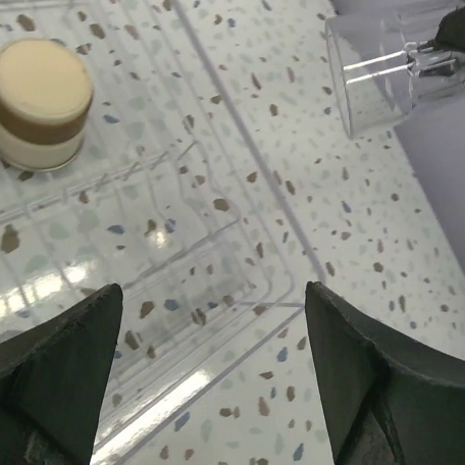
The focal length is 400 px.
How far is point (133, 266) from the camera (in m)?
0.385
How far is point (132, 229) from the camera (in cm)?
39.4
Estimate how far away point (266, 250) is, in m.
0.477
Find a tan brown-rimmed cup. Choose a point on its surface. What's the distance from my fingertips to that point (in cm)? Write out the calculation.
Where the fingertips would meet: at (214, 289), depth: about 14.8 cm
Tan brown-rimmed cup: at (41, 90), depth: about 27.0 cm
Ahead = object depth - fingertip depth = 27.0 - 14.8 = 12.2 cm
Right of the fingertips: about -12.6 cm
Down from the fingertips: about -11.6 cm
Distance = sqrt(ahead^2 + right^2 + down^2) = sqrt(12.2^2 + (-12.6)^2 + (-11.6)^2) = 21.0 cm
